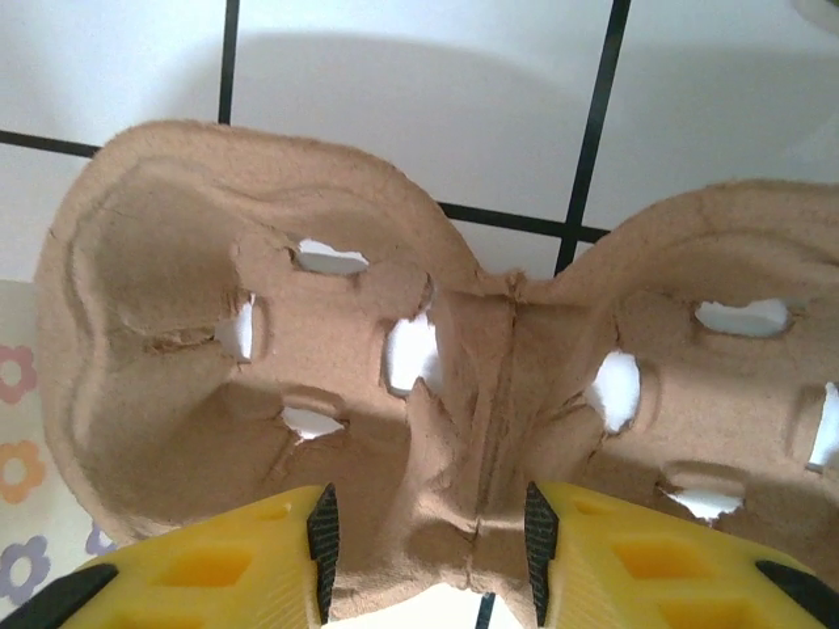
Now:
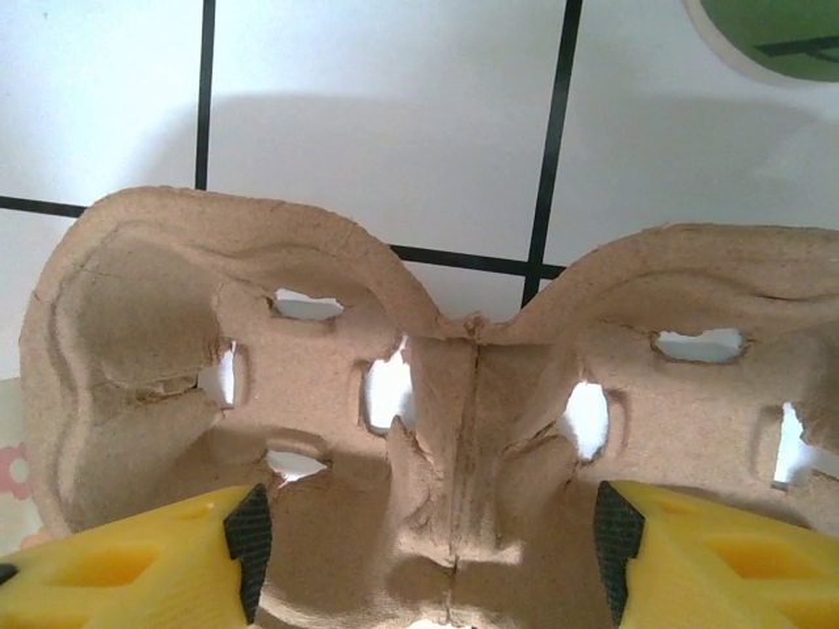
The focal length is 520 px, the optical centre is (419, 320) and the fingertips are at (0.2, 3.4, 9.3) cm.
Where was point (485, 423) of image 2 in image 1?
[521, 385]
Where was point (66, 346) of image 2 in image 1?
[82, 288]
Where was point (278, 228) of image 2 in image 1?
[311, 169]
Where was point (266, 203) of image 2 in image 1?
[299, 141]
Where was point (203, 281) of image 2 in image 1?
[224, 228]
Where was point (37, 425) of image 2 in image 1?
[52, 368]
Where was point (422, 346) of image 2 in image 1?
[456, 303]
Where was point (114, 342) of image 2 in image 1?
[132, 287]
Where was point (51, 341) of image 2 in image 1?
[68, 282]
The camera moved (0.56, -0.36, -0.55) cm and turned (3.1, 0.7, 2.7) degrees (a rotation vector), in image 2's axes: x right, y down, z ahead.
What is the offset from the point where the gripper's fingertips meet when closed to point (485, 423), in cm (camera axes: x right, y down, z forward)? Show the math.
Same point in image 1: (521, 385)
Lens distortion: small
Without the rotation = (521, 385) rotated by (-3.1, -0.7, -2.7) degrees = (519, 409)
Shift in x = 519 - 485 = 34 px
Pixels from centre = 519 - 419 = 100 px
Depth = (focal length * move right - pixels from centre * move ahead) / shift = (520 * 0.56 - 100 * (-0.55)) / 34 = (291.2 - (-55)) / 34 = 346.2 / 34 = 10.2 cm
Right of the camera = (x - centre x) * depth / focal length = (485 - 419) * 10.2 / 520 = 1.3 cm
Down from the camera = (y - centre y) * depth / focal length = (423 - 320) * 10.2 / 520 = 2.0 cm
From the fingertips = (right, down, depth) - fingertips = (1.3, 2.0, 10.2) - (0.2, 3.4, 9.3) = (1.1, -1.4, 0.9) cm
Would the fingertips close on that exact spot? maybe
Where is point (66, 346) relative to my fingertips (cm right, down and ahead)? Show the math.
Same point in image 1: (82, 288)
Lens distortion: small
Without the rotation = (82, 288) rotated by (-3.1, -0.7, -2.7) degrees = (73, 332)
Shift in y = 332 - 346 = -14 px
Pixels from centre = 332 - 320 = 12 px
Depth = (focal length * move down - pixels from centre * move ahead) / shift = (520 * (-0.36) - 12 * (-0.55)) / (-14) = (-187.2 - (-6.6)) / (-14) = -180.6 / (-14) = 12.9 cm
Right of the camera ≈ -8.9 cm
Down from the camera ≈ 0.7 cm
From the fingertips = (right, down, depth) - fingertips = (-8.9, 0.7, 12.9) - (0.2, 3.4, 9.3) = (-9.1, -2.7, 3.6) cm
Would the fingertips close on that exact spot? no
